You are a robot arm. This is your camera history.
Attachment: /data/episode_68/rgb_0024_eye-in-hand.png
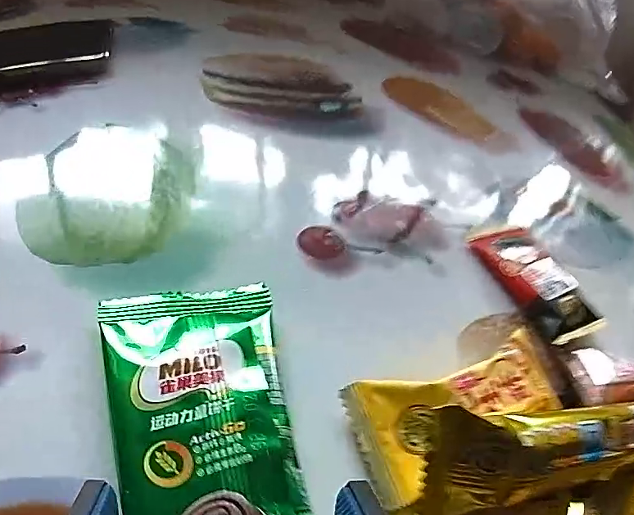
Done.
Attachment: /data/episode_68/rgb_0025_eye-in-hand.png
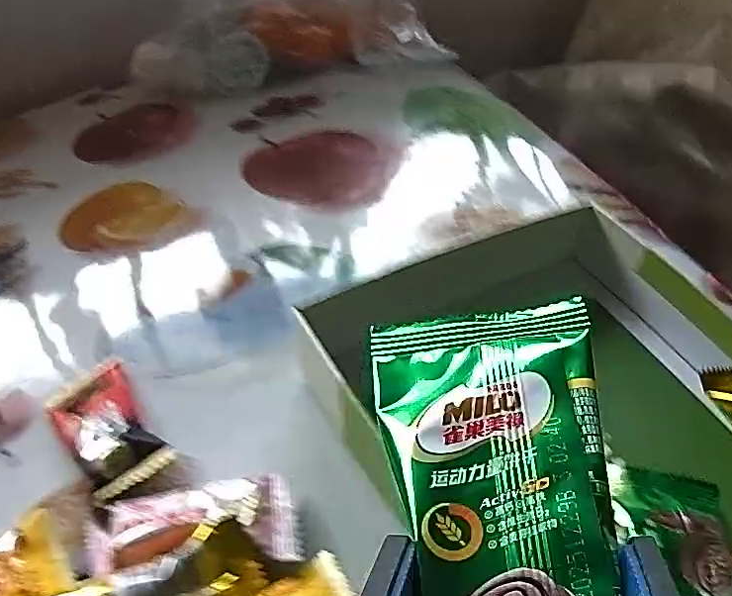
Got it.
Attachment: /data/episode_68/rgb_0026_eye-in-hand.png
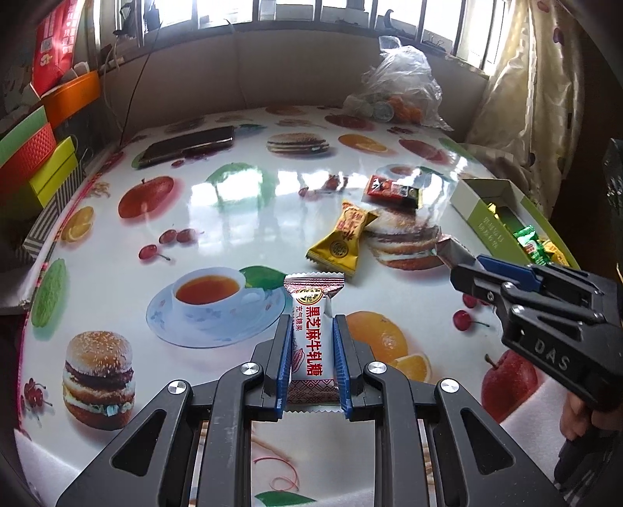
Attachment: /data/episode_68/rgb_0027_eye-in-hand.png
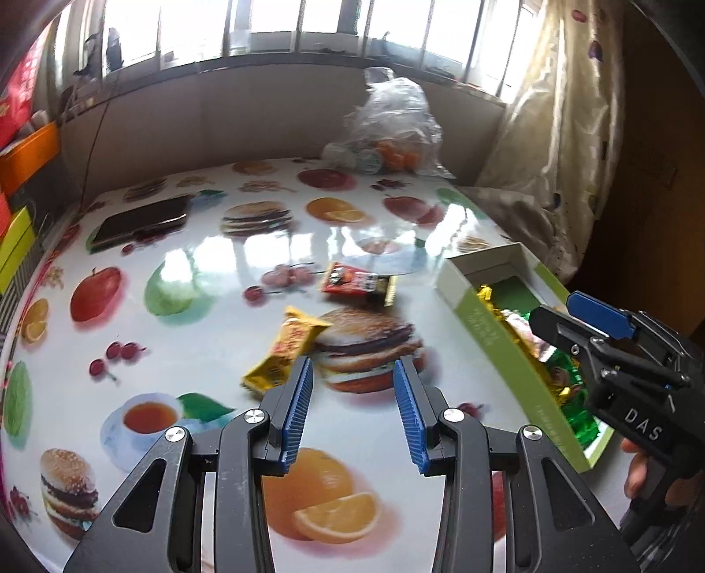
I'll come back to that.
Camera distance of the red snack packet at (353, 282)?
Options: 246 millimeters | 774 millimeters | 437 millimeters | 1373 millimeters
246 millimeters
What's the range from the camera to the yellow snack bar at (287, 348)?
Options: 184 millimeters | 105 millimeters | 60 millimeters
184 millimeters
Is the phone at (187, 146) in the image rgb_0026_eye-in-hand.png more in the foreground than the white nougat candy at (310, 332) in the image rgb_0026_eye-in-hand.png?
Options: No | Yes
No
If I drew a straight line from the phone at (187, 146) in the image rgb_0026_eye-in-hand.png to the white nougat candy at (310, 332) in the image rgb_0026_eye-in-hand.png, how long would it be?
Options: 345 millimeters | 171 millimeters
345 millimeters
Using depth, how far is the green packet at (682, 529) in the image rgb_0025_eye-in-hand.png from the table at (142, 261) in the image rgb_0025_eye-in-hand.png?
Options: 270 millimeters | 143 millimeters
270 millimeters
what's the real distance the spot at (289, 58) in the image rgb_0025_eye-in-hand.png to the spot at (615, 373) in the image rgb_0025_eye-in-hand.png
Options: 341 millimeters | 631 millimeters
341 millimeters
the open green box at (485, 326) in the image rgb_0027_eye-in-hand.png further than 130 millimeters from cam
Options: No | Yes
Yes
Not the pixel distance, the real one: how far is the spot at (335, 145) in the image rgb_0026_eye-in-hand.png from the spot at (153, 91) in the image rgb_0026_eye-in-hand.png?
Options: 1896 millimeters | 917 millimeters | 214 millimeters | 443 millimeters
443 millimeters
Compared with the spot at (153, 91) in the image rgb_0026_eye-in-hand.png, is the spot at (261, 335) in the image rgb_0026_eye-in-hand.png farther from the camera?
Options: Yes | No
No
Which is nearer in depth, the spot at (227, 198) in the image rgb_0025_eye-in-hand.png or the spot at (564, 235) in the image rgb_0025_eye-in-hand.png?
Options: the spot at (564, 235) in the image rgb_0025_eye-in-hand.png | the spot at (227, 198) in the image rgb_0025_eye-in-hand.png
the spot at (564, 235) in the image rgb_0025_eye-in-hand.png
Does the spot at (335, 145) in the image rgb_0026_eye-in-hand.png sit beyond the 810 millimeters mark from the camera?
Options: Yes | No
No
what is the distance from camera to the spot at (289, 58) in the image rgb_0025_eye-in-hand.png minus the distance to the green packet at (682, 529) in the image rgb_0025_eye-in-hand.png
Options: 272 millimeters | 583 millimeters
272 millimeters
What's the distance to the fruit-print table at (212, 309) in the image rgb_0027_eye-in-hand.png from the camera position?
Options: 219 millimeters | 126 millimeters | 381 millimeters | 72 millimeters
219 millimeters
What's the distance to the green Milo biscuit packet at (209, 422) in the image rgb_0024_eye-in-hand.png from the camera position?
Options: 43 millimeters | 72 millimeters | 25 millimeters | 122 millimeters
122 millimeters
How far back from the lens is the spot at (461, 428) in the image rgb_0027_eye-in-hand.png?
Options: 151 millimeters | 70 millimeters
70 millimeters
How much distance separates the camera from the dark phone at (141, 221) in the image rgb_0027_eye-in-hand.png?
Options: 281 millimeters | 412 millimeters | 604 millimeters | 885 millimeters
281 millimeters
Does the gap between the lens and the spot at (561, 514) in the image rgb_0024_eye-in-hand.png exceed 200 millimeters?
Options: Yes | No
No
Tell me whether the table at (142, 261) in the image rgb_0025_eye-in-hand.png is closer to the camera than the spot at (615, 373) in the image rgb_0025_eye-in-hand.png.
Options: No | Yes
No
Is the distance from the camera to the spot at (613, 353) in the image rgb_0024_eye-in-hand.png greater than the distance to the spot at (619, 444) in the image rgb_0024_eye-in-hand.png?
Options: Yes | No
Yes
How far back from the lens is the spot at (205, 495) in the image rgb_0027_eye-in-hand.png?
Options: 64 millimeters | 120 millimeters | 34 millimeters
120 millimeters
